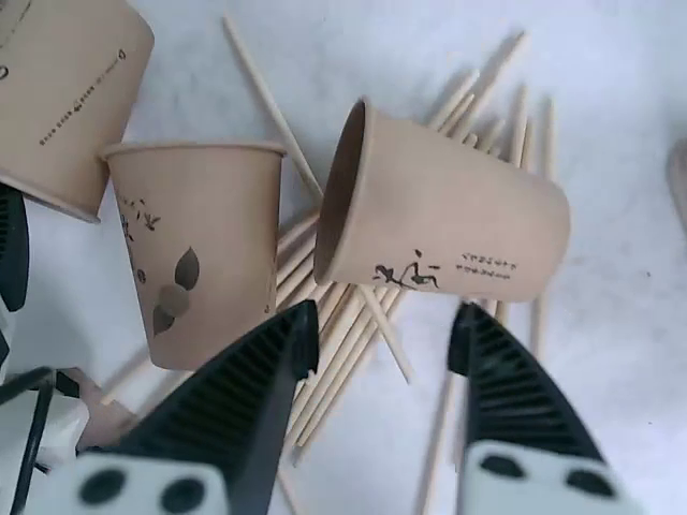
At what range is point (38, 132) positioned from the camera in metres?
0.17

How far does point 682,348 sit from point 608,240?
0.07 metres

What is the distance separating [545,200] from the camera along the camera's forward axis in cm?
18.3

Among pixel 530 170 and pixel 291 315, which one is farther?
pixel 530 170

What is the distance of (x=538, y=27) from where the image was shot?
0.760 ft

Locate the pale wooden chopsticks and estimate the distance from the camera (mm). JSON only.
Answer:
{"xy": [480, 94], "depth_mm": 236}

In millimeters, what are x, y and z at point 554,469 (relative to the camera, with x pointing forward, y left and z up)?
(76, -34, -34)

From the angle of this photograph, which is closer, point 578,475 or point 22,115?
point 578,475

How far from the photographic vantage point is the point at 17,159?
163 millimetres

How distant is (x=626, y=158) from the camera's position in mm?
234

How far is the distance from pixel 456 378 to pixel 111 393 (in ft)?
0.61

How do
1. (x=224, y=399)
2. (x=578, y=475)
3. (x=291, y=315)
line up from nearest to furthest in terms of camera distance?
(x=578, y=475) → (x=224, y=399) → (x=291, y=315)

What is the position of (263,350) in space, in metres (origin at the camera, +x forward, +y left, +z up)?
(0.113, 0.017, -0.023)

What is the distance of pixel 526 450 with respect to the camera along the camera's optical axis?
80 mm

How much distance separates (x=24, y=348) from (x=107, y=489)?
0.24 meters

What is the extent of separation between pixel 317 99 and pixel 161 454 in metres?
0.20

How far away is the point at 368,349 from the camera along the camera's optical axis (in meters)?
0.25

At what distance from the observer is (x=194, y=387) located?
0.322 ft
